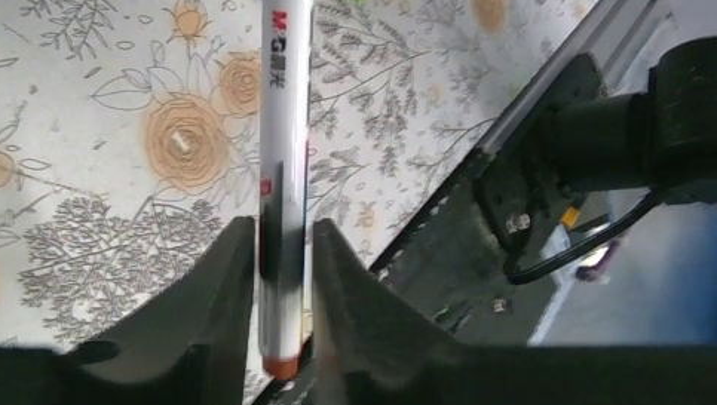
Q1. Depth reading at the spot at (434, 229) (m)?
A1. 0.375 m.

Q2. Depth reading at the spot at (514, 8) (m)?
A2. 0.464 m.

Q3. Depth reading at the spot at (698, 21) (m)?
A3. 0.676 m.

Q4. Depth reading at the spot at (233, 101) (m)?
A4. 0.283 m.

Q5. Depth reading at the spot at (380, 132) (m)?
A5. 0.351 m.

